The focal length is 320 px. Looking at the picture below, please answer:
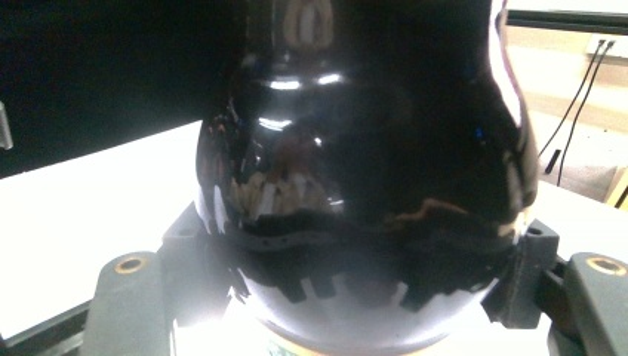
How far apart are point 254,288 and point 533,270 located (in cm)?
6.5

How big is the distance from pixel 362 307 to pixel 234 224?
30mm

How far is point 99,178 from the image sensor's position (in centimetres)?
35.2

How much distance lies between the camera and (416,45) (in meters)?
0.05

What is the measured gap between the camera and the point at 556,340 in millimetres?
69

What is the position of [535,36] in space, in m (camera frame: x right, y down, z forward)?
(0.760, -0.483, 1.093)

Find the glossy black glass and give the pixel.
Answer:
[363,184]

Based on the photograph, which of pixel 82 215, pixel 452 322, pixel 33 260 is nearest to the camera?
pixel 452 322

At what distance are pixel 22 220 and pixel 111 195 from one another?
7.3cm

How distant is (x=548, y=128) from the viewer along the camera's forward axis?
1.17m

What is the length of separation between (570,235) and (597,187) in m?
1.21

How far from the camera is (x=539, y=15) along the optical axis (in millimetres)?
804

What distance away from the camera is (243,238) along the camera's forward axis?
0.06m

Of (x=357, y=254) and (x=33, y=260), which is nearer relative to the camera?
(x=357, y=254)

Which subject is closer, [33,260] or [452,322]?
[452,322]

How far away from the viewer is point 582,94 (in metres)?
1.06

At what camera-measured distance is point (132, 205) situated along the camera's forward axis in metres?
0.31

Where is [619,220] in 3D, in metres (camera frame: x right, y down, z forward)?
(0.281, 0.039, 0.293)
